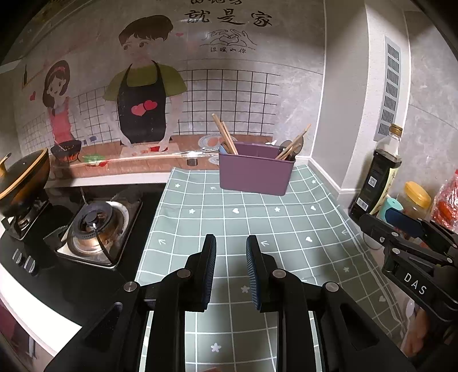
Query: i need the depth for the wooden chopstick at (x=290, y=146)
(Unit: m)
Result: The camera is 0.409 m from the wooden chopstick at (x=290, y=146).
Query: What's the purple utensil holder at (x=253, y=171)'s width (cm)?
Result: roughly 17.9 cm
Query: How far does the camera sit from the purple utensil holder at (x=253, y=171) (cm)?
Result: About 42.7 cm.
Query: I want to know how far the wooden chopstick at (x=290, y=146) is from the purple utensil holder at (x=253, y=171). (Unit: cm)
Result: Roughly 11.1 cm.
